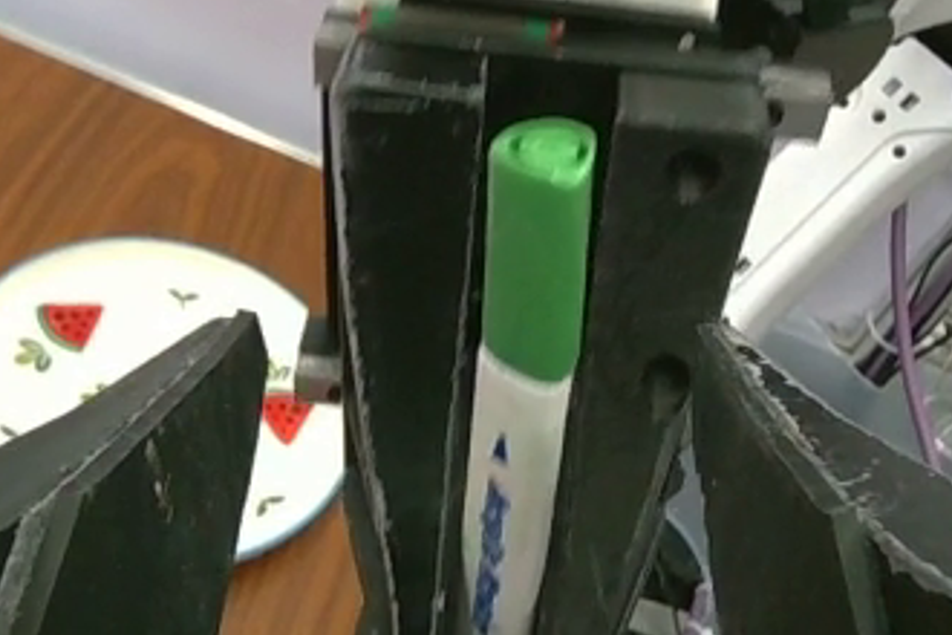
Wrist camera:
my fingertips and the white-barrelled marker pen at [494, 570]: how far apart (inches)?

1.4 inches

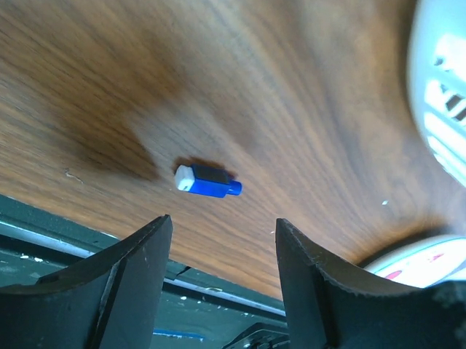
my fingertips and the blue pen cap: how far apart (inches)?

1.0 inches

